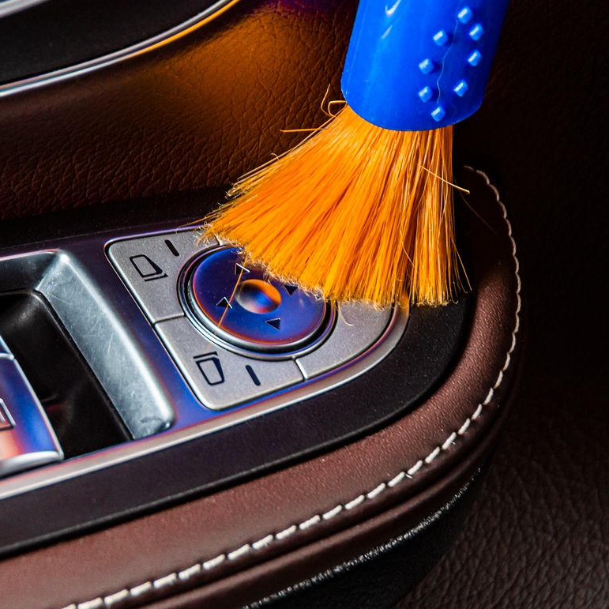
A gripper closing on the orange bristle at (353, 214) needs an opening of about five centimetres.
